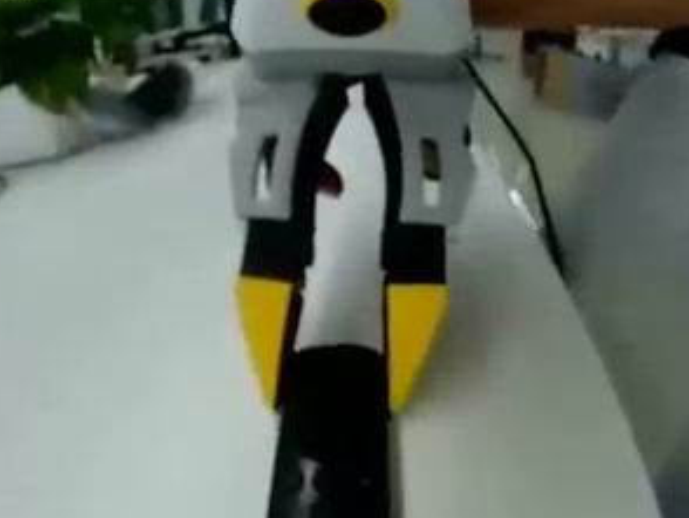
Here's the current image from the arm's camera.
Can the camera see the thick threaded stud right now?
No.
Answer this for the image: the potted plant located at [19, 45] closer to the camera than the spot at pixel [193, 319]?
No.
